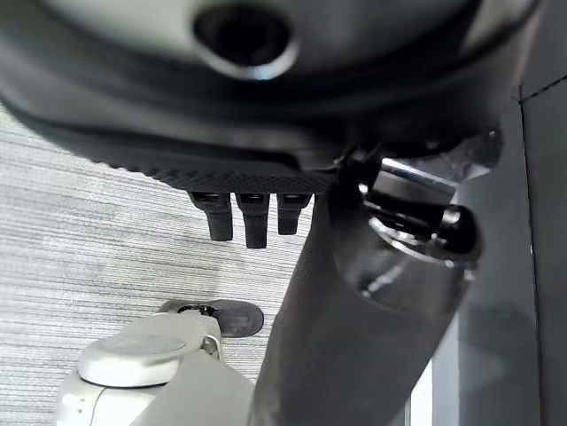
> depth check: point (526,75) vs point (477,355), which is farther
Format: JSON
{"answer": "point (526,75)"}
> ok so point (304,293) and point (176,264), which one is further away from the camera in this shot
Format: JSON
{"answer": "point (176,264)"}
> How far into the scene is point (495,328), counting from the camera in cm? Format: JSON
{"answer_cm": 55.3}
